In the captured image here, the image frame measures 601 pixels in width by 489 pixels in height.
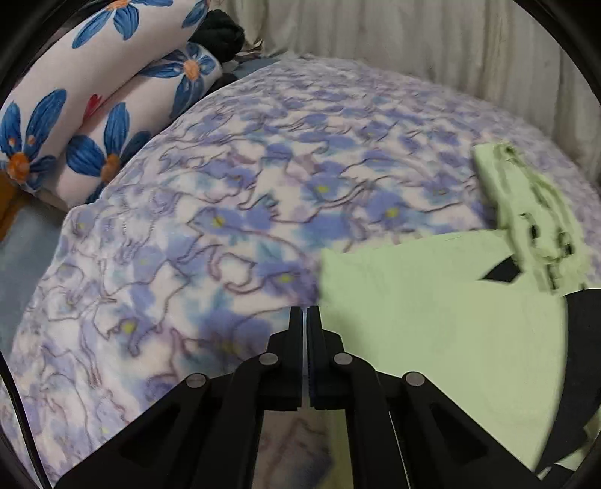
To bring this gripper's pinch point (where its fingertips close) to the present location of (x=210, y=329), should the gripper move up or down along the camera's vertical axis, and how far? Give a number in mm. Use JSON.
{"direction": "down", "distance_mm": 21}

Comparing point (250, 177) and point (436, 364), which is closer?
point (436, 364)

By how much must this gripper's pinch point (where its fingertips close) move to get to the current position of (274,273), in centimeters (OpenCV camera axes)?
(-2.1, -2.0, 6.1)

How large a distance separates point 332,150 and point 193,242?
8.36 inches

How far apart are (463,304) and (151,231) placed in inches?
12.20

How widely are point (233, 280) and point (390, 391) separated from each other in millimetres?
149

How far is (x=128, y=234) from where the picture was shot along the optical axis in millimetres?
216

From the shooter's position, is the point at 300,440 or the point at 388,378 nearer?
the point at 388,378

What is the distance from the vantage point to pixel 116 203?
0.249m

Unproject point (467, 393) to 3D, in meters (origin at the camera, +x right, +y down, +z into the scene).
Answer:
(0.123, 0.101, 0.113)

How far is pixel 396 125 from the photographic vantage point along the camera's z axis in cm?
33.1

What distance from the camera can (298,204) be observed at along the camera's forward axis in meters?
0.238

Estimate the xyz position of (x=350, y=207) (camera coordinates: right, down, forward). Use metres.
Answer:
(0.054, -0.049, 0.234)

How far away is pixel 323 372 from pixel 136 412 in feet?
0.520

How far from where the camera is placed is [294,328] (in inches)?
3.88

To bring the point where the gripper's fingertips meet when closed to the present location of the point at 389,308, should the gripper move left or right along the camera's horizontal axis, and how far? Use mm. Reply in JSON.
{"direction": "right", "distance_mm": 66}

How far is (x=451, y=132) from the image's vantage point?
32.1 cm

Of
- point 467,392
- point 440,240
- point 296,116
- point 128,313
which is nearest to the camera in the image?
point 467,392

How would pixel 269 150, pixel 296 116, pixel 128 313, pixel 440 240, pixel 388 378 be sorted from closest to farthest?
pixel 388 378, pixel 128 313, pixel 440 240, pixel 269 150, pixel 296 116

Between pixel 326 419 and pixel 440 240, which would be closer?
pixel 326 419

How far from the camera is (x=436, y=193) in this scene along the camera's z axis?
240 mm

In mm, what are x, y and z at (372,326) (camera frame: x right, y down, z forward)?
(51, 50, 150)

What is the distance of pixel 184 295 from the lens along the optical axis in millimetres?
174

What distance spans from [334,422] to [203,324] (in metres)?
0.118

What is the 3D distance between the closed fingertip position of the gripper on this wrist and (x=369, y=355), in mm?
56

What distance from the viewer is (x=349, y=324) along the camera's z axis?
14.9cm

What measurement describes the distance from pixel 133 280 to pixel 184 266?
0.062m
